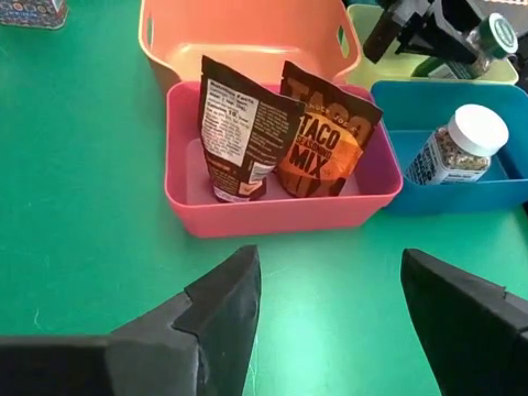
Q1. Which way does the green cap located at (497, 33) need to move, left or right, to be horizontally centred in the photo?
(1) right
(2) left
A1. (2) left

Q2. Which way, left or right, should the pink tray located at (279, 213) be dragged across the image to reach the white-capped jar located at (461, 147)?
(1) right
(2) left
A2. (1) right

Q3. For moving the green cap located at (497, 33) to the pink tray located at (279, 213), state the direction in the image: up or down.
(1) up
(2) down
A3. (2) down

